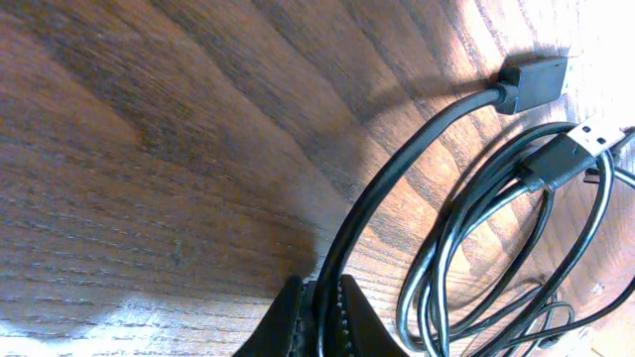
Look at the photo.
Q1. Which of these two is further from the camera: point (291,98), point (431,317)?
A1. Point (431,317)

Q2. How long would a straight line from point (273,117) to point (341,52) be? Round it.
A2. ~2 cm

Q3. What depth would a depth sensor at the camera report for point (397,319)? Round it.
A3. ~14 cm

